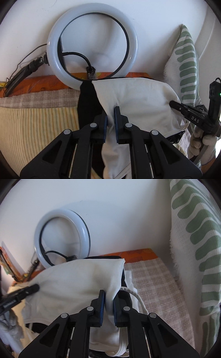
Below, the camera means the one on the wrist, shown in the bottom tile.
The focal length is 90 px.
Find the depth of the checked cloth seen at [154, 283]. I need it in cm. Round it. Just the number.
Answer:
22
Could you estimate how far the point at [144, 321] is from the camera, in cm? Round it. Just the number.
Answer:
6
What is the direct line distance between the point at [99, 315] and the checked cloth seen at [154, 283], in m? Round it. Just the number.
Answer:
0.20
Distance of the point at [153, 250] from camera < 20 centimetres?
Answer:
Nope.
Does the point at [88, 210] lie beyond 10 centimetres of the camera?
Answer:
Yep.
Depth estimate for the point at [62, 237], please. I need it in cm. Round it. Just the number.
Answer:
28
